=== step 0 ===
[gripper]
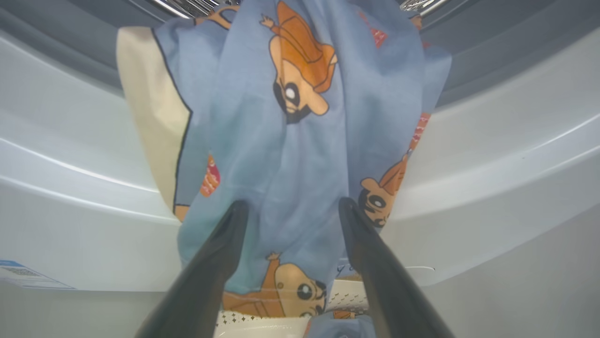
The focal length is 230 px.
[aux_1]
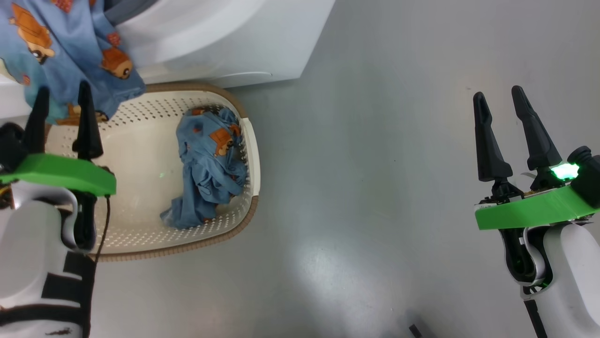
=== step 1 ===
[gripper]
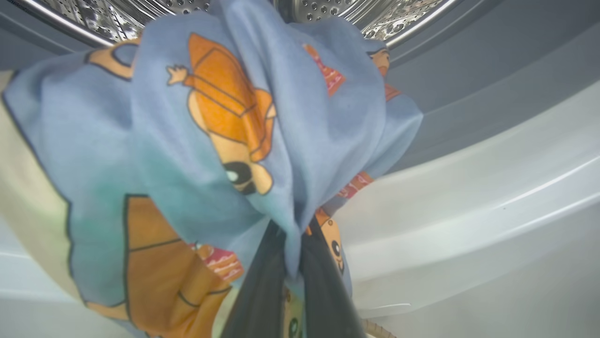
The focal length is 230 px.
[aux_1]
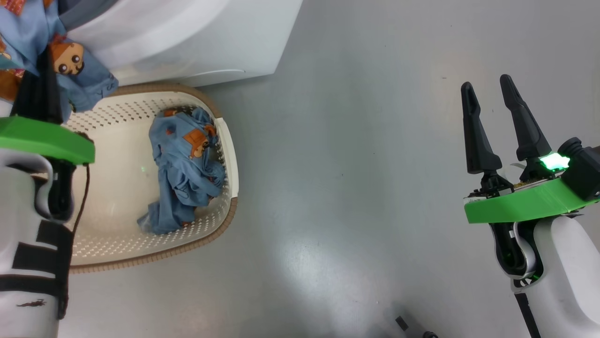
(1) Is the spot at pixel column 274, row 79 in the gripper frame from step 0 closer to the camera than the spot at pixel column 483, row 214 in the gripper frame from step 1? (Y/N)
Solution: Y
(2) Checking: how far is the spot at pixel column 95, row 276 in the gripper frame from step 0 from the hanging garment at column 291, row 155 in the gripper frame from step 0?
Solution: 31.6 cm
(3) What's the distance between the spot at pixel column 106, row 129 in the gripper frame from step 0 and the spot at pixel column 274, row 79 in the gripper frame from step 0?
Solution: 10.7 cm
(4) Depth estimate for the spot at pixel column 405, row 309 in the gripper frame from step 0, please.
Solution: 5.8 cm
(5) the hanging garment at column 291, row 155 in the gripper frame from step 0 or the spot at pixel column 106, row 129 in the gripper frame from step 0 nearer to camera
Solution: the hanging garment at column 291, row 155 in the gripper frame from step 0
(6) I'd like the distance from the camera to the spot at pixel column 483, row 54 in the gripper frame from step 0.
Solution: 10.6 cm
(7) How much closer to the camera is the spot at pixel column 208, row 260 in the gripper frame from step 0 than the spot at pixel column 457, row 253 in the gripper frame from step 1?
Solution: 7.2 cm
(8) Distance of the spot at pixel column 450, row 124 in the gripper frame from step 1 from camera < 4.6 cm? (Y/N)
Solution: N
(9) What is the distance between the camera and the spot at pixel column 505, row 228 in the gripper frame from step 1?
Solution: 13.7 cm
